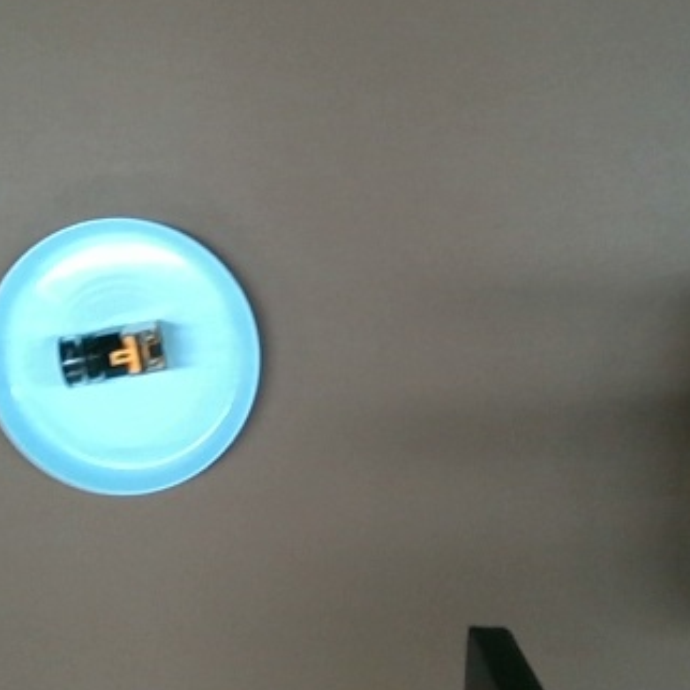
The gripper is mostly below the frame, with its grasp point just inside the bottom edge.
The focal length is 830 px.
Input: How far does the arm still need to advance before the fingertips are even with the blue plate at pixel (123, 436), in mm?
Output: That'd be 403 millimetres.
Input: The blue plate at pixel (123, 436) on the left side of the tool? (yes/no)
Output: yes
